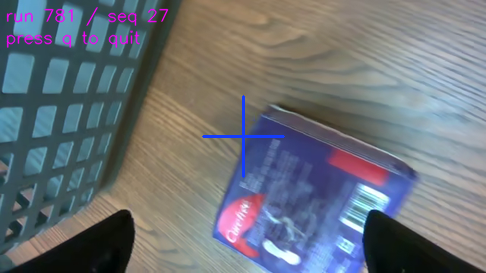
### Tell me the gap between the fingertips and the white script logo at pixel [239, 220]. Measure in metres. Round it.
The Euclidean distance from the gripper fingertips to the white script logo at pixel [239, 220] is 0.12 m.

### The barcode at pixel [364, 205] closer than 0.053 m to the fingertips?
No.

